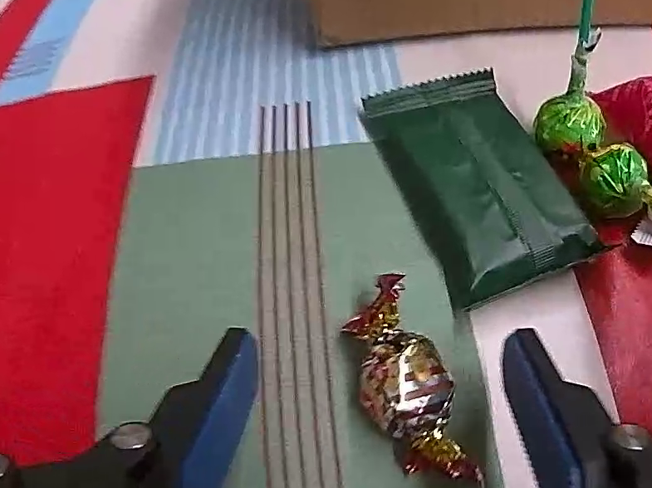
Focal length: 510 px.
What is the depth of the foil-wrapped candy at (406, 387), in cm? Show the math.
Physical size: about 2.4 cm
Opposite edges: (359, 402), (450, 374)
Size in the image = sqrt((450 - 359)^2 + (402 - 374)^2) = 95 px
Distance = focal length * physical size / size in the image = 510 * 2.4 / 95 = 12.9 cm
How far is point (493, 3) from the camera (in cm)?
20.5
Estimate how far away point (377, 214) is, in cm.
16.4
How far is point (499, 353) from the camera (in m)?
0.137
